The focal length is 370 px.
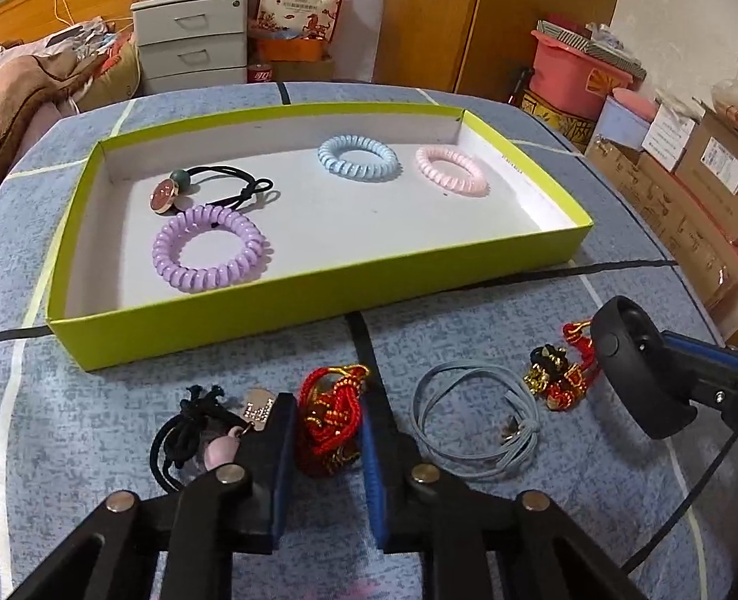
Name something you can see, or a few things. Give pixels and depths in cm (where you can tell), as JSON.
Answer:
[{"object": "red braided cord bracelet", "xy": [331, 422]}, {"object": "lime-green box", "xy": [331, 310], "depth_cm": 14.5}, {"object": "red-and-gold charm", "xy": [563, 369], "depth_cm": 14.8}, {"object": "pink charm", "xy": [221, 452], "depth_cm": 9.9}, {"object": "black beaded hair tie", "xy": [212, 186]}]

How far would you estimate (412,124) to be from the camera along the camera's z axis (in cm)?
26.0

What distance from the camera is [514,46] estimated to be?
845 mm

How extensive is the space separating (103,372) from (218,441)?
62 millimetres

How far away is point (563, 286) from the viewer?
0.642ft

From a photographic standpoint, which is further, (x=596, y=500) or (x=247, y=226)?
(x=247, y=226)

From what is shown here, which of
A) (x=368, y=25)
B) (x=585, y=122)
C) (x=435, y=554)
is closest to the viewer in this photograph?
(x=435, y=554)

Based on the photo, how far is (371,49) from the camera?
1486mm

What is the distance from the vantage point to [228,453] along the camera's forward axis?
99mm

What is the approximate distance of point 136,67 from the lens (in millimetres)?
856

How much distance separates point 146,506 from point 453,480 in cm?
7.1

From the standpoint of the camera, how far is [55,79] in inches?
23.87

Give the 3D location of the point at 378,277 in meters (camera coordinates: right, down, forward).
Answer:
(0.004, -0.009, 0.140)

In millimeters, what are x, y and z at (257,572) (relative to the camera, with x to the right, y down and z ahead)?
(-32, 85, 86)

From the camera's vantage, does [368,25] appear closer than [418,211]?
No

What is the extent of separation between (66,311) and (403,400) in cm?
13.6

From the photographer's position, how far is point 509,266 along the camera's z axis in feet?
0.586

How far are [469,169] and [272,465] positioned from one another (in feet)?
0.792
